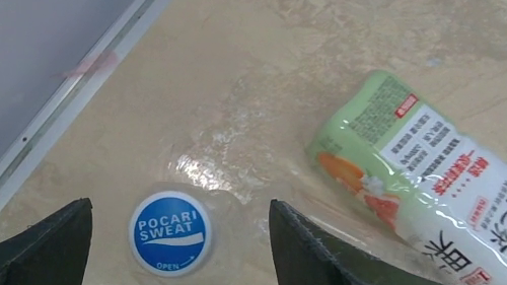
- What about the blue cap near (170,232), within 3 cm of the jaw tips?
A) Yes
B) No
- A) Yes
